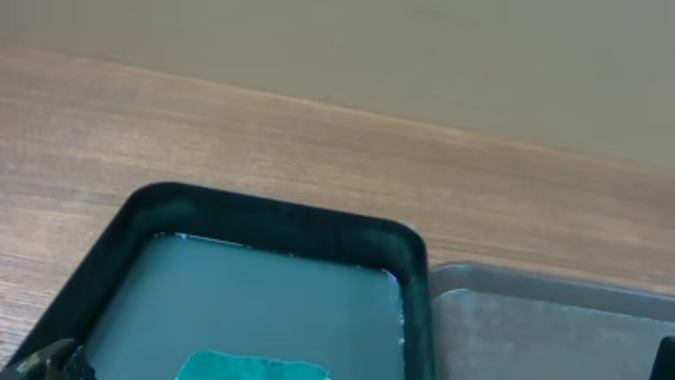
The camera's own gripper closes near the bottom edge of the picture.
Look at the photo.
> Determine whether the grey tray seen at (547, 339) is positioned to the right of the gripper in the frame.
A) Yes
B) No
A) Yes
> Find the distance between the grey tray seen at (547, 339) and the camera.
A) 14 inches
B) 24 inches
A) 14 inches
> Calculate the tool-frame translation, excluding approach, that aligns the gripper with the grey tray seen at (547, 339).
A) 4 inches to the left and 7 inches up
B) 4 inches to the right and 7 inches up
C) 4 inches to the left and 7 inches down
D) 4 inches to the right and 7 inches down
D) 4 inches to the right and 7 inches down
